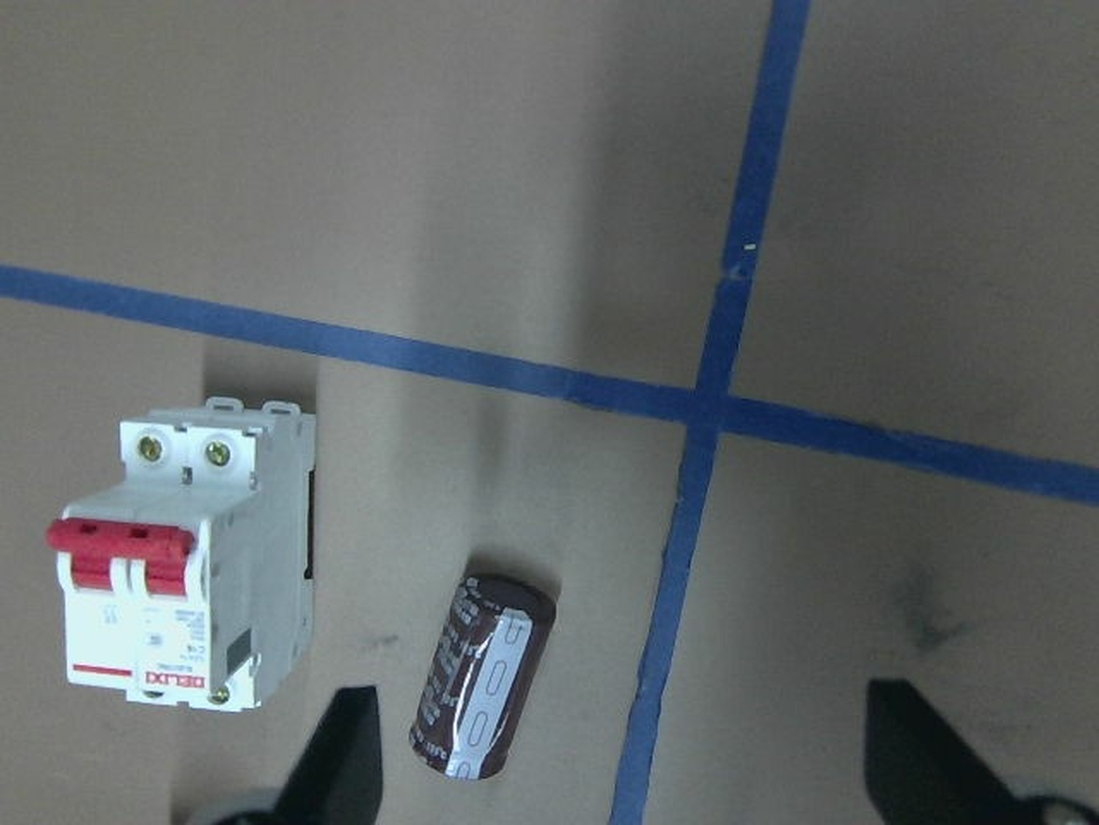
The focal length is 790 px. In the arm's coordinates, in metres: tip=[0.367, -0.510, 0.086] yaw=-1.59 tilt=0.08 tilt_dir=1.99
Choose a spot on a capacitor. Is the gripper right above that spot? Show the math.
Capacitor: at (498, 626)
Going straight down, the gripper lands at: (614, 563)
Gap right in the image ≈ -0.033 m
Gap up in the image ≈ -0.009 m
Image right, in the arm's axes = (cos(yaw), sin(yaw)) = (cos(-1.59), sin(-1.59)) = (-0.019, -1.000)
Image up, in the arm's axes = (-sin(yaw), cos(yaw)) = (1.000, -0.019)
Move = gap right · image right + gap up · image up = -0.033 · (-0.019, -1.000) + (-0.009) · (1.000, -0.019) = (-0.008, 0.033) m
Target = tip + move = (0.367, -0.510) + (-0.008, 0.033) = (0.359, -0.477) m
Distance to move = √((-0.008)² + 0.033²) = 0.034 m
Lined up (within 0.02 m)? 0.034 ≥ 0.02, so no
